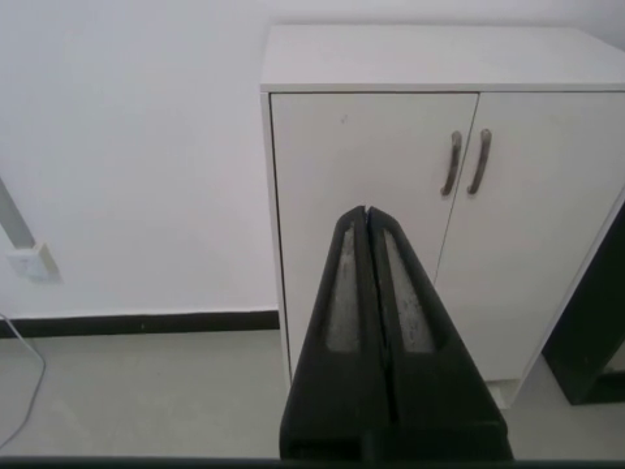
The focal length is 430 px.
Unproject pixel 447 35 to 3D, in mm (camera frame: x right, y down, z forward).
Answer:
(182, -267, 574)

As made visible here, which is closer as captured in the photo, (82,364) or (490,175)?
(490,175)

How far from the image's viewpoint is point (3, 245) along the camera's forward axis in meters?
0.860

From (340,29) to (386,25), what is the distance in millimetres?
71

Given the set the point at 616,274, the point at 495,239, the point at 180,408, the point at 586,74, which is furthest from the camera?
the point at 180,408

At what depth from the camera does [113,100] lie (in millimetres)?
689

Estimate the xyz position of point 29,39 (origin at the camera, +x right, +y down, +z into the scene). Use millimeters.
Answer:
(-401, -276, 632)

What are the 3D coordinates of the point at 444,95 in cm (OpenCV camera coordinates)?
(13.5, -14.2, 43.5)

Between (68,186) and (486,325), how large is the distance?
2.483 feet

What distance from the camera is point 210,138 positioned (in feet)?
2.400

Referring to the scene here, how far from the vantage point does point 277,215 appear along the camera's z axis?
20.23 inches

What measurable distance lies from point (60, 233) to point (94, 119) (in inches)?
10.52

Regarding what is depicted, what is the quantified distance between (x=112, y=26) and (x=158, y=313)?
605 mm

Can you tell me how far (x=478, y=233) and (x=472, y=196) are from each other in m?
0.065

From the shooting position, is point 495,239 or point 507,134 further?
point 495,239

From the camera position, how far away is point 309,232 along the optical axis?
1.760ft

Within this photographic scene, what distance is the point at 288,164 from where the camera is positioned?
0.473 metres

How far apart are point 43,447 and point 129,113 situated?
2.129ft

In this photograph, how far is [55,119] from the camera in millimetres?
703

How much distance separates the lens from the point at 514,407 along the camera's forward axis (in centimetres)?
88.3

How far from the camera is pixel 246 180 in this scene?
30.85 inches

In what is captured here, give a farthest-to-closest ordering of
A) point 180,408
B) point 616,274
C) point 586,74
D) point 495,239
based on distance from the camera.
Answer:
point 180,408
point 616,274
point 495,239
point 586,74

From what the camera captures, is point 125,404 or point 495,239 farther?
point 125,404
